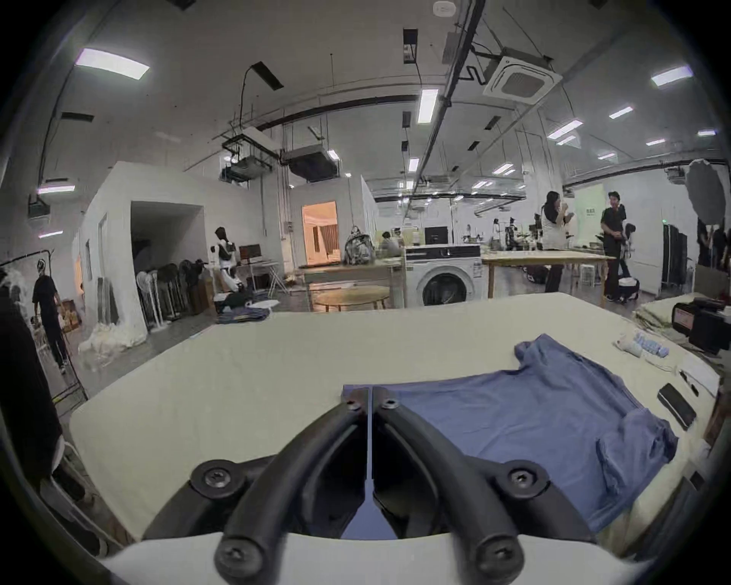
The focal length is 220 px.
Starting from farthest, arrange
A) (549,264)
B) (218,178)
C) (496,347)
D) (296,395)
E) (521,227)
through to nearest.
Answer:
(521,227), (218,178), (549,264), (496,347), (296,395)

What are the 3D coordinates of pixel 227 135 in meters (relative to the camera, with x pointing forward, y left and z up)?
(3.620, 3.365, 3.828)

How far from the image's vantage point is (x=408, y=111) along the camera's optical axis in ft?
17.27

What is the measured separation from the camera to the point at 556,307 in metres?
0.78

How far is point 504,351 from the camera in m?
0.55

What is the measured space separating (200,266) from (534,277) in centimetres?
663.1

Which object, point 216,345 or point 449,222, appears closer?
point 216,345

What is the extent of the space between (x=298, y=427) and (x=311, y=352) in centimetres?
33.2

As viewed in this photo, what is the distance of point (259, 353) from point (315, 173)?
6085mm

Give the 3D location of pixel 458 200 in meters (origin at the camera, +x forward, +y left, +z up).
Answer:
(7.522, -3.649, 3.616)

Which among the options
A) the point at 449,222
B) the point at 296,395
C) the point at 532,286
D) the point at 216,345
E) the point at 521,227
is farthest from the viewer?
the point at 449,222

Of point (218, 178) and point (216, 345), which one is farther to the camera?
point (218, 178)

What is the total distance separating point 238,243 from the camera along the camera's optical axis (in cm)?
501.2

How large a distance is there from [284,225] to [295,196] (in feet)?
3.63

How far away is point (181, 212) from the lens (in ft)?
11.87

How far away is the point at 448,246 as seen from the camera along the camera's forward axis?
4.869 feet

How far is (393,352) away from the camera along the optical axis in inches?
25.70

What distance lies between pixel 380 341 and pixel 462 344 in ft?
0.91

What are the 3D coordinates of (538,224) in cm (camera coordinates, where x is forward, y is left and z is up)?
(342.3, -357.8, 141.4)

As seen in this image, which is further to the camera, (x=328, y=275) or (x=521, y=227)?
(x=521, y=227)

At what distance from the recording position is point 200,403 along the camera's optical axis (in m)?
0.39

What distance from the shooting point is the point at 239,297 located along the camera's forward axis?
3.32 metres

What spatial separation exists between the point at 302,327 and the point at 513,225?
7.05 meters
